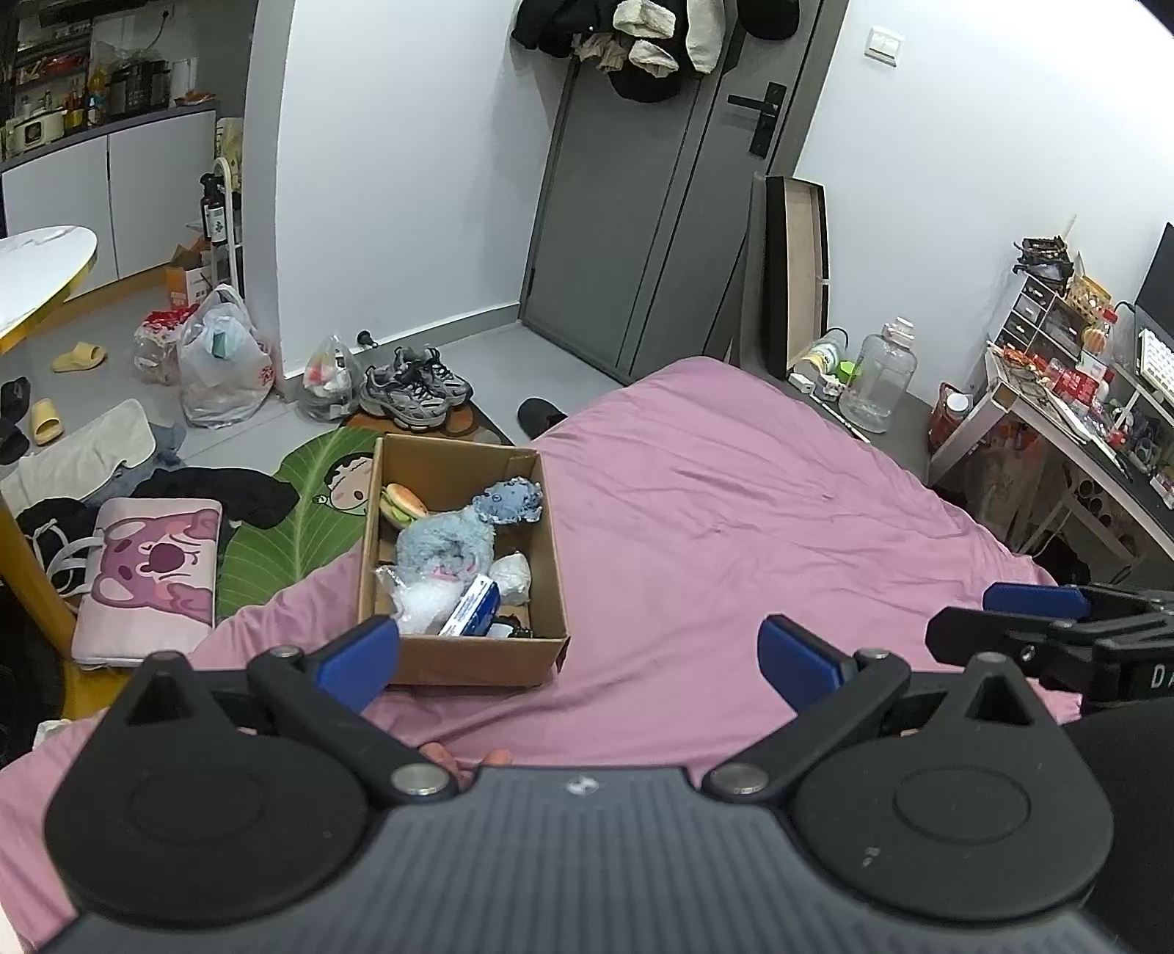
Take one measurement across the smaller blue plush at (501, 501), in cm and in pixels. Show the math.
True size ≈ 6.6 cm
Endpoints: (471, 505), (542, 497)
Size in pixels = √((542 - 471)² + (505 - 497)²) = 71 px
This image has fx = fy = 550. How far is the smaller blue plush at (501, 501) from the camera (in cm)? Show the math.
Distance from the camera = focal length · true size / size in pixels = 550 · 6.6 / 71 = 51.1 cm
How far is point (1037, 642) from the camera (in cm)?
11.2
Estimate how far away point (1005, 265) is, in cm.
89.2
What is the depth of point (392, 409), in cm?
134.0
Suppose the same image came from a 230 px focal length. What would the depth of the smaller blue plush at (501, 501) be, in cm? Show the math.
Distance from the camera = focal length · true size / size in pixels = 230 · 6.6 / 71 = 21.4 cm
